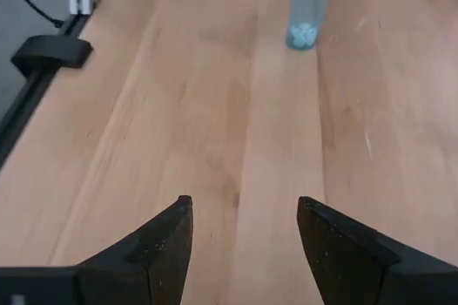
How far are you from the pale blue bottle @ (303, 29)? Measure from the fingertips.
148 mm
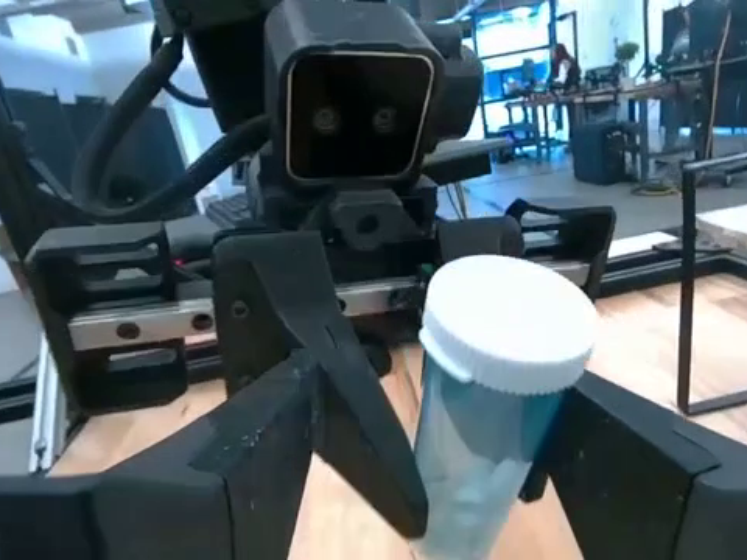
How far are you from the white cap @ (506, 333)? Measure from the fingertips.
37 mm
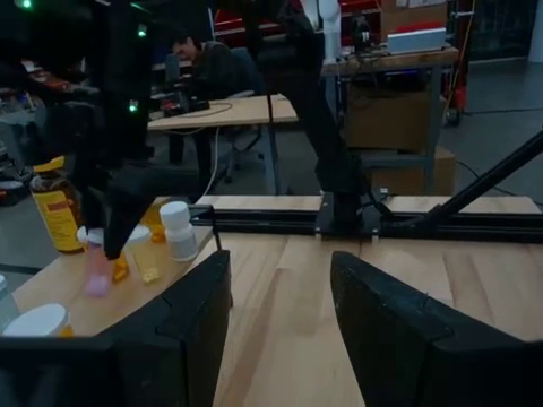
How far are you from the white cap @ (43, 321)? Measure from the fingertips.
251 mm
